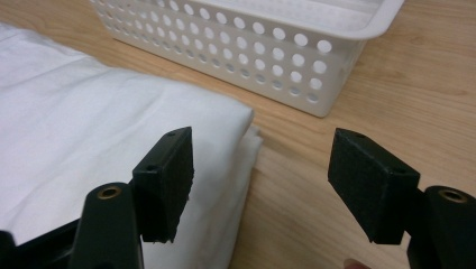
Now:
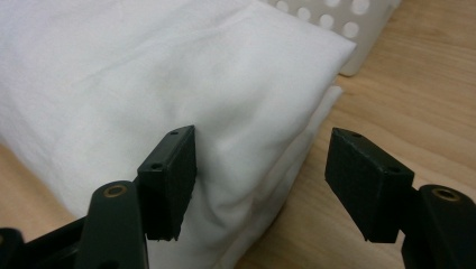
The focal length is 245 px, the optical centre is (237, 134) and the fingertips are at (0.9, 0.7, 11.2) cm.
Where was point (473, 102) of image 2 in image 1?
[427, 139]
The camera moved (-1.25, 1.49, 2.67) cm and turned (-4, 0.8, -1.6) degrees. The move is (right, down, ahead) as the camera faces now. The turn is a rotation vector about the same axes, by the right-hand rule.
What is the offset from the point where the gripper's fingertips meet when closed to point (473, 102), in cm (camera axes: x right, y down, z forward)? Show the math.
Same point in image 1: (427, 139)
Lens distortion: small
With the camera's turn undone = (427, 139) rotated by (4, -0.8, 1.6) degrees = (422, 127)
Disparity in x = 422 - 473 = -51 px
Pixels from centre = 422 - 237 = 185 px
Depth = (focal length * move right - pixels from centre * move ahead) / disparity = (245 * (-1.25) - 185 * 2.67) / (-51) = (-306.25 - 493.95) / (-51) = -800.2 / (-51) = 15.7 cm
Right of the camera = (x - centre x) * depth / focal length = (473 - 237) * 15.7 / 245 = 15.1 cm
Down from the camera = (y - centre y) * depth / focal length = (102 - 134) * 15.7 / 245 = -2.1 cm
Offset = (right, down, depth) - fingertips = (15.1, -2.1, 15.7) - (0.9, 0.7, 11.2) = (14.2, -2.8, 4.5) cm
Between the fingers? no
